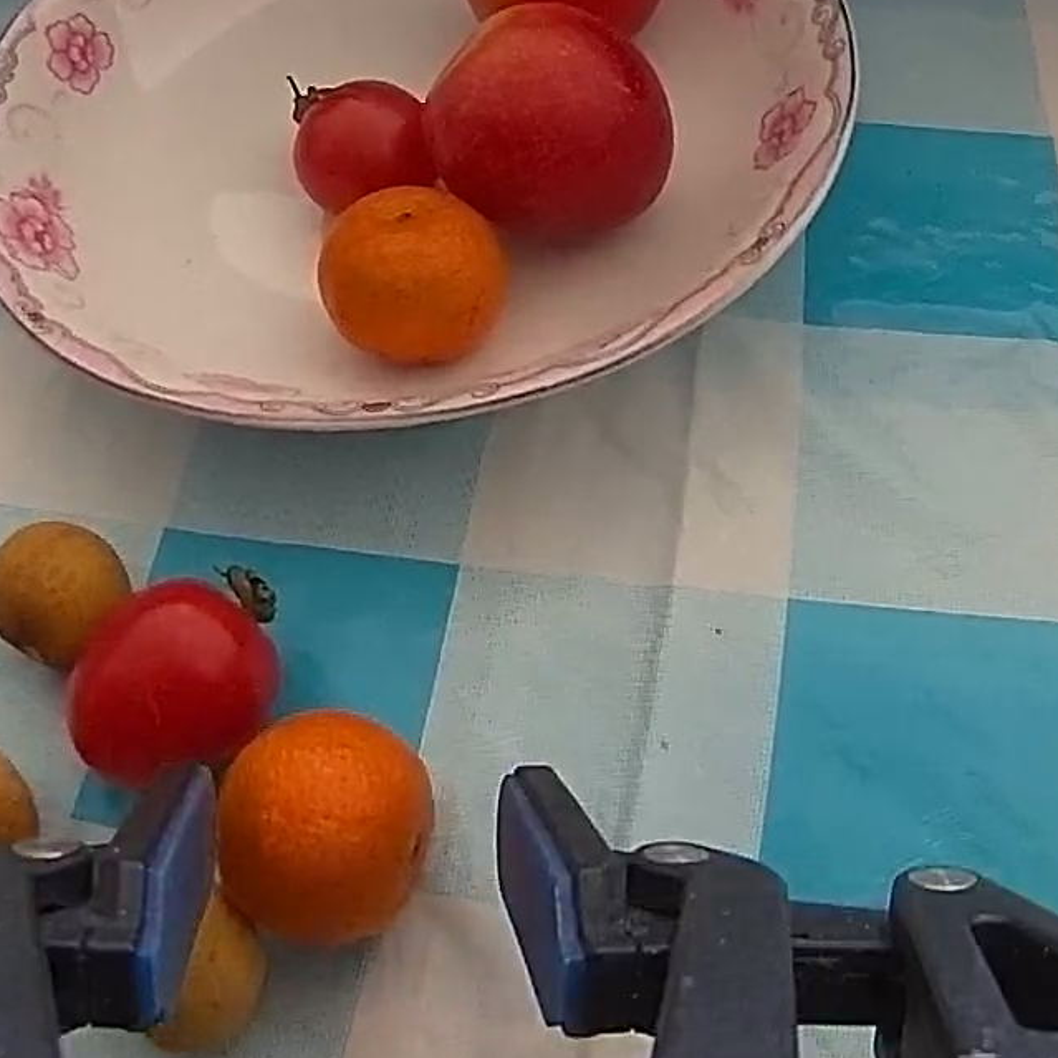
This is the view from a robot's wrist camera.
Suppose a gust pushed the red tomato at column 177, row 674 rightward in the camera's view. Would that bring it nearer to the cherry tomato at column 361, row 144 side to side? Yes.
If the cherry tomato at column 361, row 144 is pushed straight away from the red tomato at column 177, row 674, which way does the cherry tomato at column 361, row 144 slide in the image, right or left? Right.
